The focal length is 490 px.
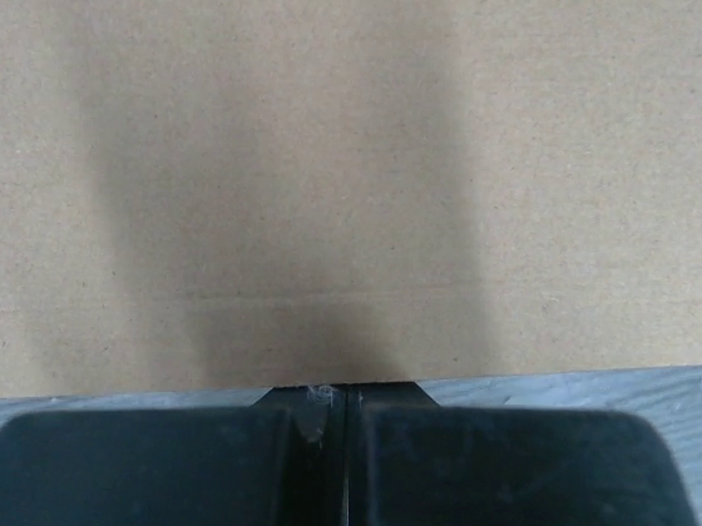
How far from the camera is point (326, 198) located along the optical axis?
92 mm

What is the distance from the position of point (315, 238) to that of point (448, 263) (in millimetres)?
26

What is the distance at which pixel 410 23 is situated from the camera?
88 millimetres

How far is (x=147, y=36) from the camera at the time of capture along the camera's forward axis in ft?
0.288

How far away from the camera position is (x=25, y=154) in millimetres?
92

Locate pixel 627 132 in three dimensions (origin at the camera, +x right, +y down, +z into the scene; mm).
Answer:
(52, -25, 91)

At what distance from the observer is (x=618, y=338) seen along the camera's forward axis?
0.317ft

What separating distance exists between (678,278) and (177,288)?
0.321ft

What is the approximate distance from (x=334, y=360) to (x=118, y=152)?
0.184 feet

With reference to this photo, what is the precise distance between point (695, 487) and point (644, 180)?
0.411 ft

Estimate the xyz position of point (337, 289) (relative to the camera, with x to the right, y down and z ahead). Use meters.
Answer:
(-0.003, 0.005, 0.094)

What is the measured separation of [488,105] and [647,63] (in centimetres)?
3.1

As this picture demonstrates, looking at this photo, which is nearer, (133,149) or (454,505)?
(454,505)

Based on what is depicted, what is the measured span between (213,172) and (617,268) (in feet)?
0.260

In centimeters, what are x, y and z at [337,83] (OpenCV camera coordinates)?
(-0.2, -3.2, 8.9)

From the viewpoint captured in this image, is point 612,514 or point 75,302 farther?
point 75,302

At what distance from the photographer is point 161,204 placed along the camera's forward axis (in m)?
0.092

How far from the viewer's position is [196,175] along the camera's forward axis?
0.299 ft

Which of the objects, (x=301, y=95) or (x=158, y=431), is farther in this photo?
(x=301, y=95)

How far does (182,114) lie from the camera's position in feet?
0.294

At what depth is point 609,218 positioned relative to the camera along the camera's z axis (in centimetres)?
9.3
